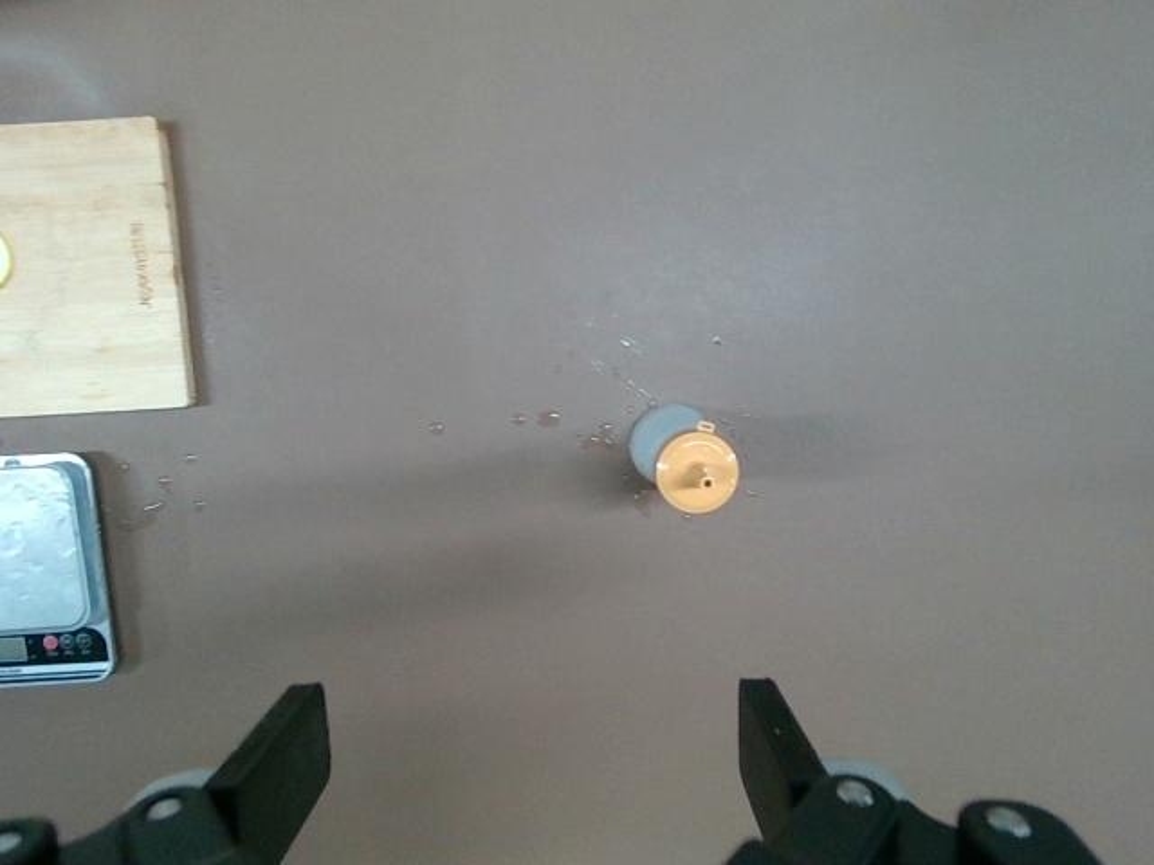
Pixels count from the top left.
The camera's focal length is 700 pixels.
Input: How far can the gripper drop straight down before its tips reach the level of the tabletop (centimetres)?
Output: 44.8 centimetres
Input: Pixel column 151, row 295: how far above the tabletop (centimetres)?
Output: 1.6 centimetres
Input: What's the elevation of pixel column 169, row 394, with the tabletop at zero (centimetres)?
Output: 1.7 centimetres
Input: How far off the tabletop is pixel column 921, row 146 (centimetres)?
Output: 0.0 centimetres
